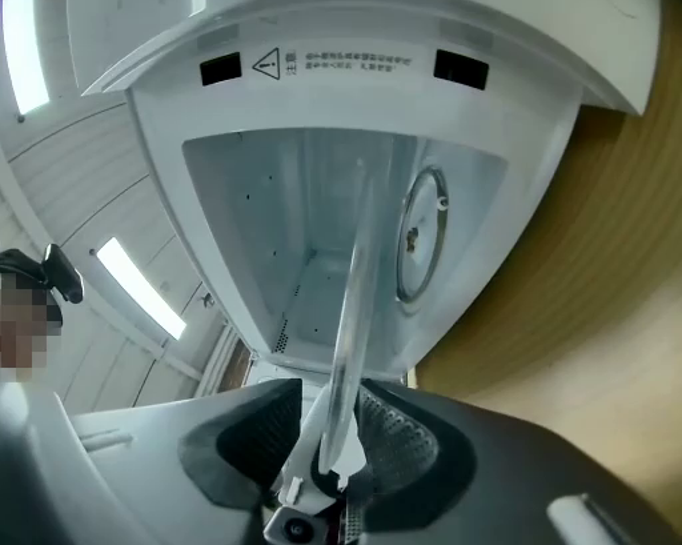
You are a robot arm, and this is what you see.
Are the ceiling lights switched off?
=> No, the ceiling lights are on.
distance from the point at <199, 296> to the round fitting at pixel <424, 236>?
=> 281.7 centimetres
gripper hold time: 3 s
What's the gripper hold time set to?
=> The gripper hold time is 3 s.
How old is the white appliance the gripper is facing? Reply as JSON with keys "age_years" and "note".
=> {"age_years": null, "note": "can't tell the appliance's age from a photo"}
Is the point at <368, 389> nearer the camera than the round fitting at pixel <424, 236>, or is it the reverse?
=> The point at <368, 389>
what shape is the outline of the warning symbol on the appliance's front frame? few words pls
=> a triangle
